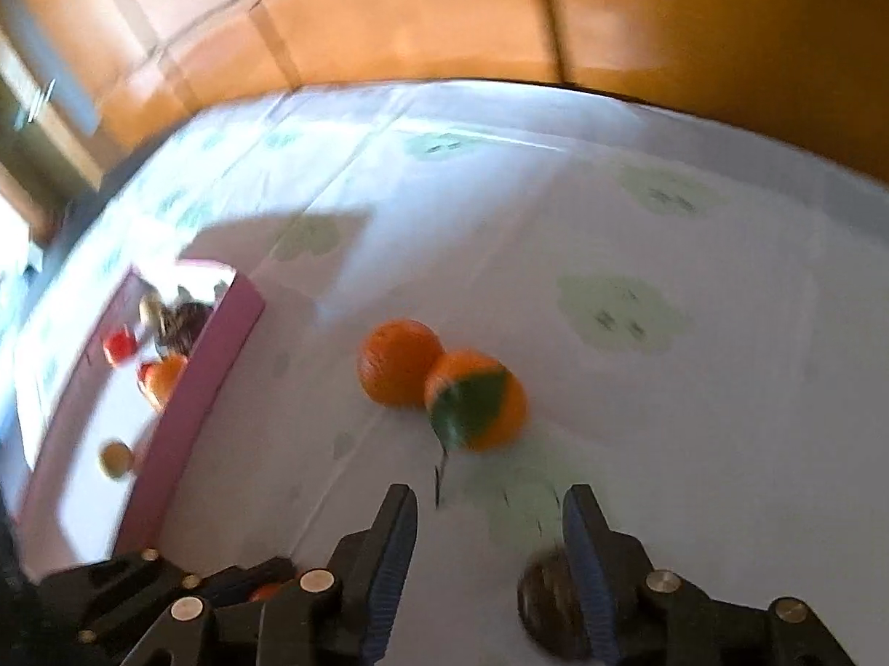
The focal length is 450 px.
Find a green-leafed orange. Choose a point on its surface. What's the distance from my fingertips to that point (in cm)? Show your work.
Where the fingertips would meet: at (493, 500), depth ≈ 12.9 cm
Green-leafed orange: at (476, 402), depth ≈ 15.7 cm
Ahead = object depth − fingertip depth = 15.7 − 12.9 = 2.8 cm
Right of the fingertips ≈ -0.6 cm
Down from the fingertips ≈ -2.7 cm
Distance = √(ahead² + right² + down²) = √(2.8² + (-0.6)² + (-2.7)²) = 3.9 cm
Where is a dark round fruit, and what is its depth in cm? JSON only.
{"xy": [548, 599], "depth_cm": 13.7}
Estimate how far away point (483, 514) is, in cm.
17.6
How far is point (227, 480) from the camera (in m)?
0.203
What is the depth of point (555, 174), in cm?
25.6
